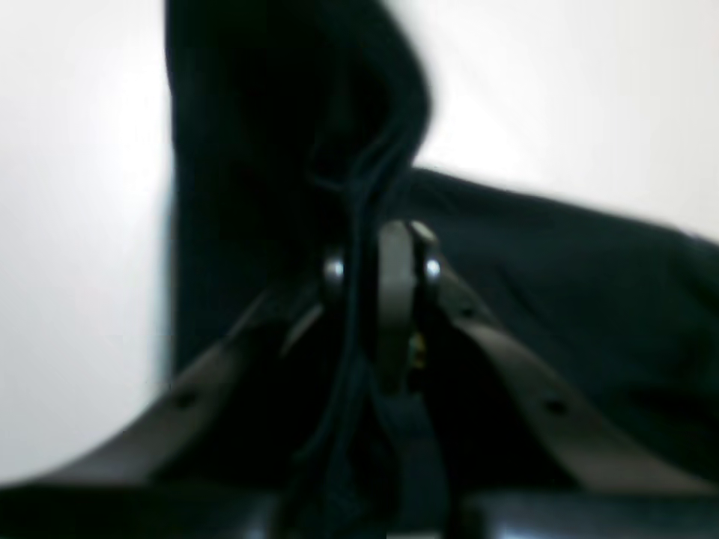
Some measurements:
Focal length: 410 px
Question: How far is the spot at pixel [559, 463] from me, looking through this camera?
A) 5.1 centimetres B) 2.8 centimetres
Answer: A

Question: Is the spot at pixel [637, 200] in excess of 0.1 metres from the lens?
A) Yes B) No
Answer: A

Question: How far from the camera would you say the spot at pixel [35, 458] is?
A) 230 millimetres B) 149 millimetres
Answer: B

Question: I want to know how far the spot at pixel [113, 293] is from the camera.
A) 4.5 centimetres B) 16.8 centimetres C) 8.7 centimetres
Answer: B

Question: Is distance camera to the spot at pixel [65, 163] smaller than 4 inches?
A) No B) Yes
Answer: A

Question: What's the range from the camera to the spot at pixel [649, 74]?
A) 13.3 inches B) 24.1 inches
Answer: A

